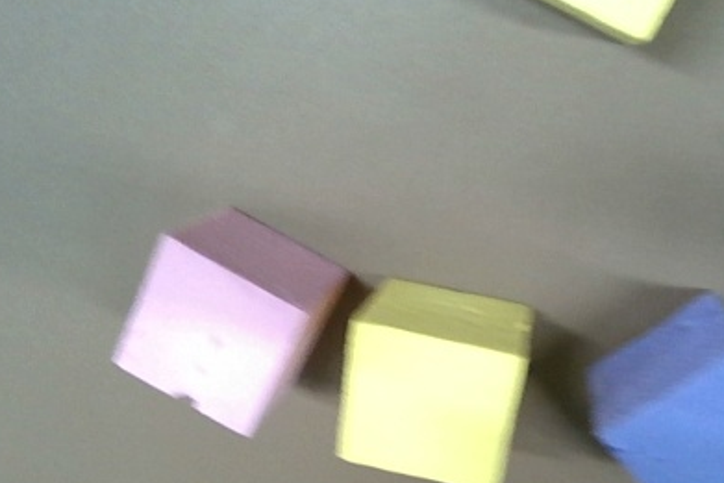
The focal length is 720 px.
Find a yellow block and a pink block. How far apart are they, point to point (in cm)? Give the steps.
Yellow block: pixel (434, 380), depth ≈ 26.3 cm
Pink block: pixel (232, 306), depth ≈ 26.8 cm
Offset across the image ≈ 8.0 cm
Depth offset = 26.8 - 26.3 = 0.5 cm
Total distance = √(offset across the image² + depth offset²) = √(8.0² + 0.5²) = 8.0 cm
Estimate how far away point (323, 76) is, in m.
0.288
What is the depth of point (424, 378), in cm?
26.4
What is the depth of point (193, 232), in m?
0.277
